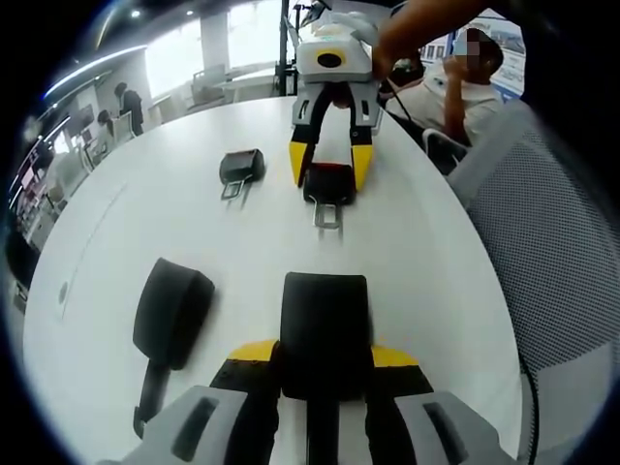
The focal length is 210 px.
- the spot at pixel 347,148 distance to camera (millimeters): 279
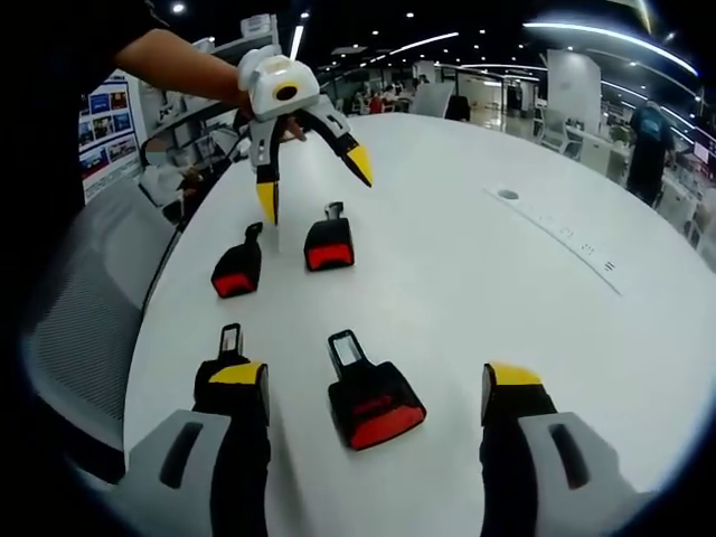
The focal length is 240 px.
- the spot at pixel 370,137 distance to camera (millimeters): 803
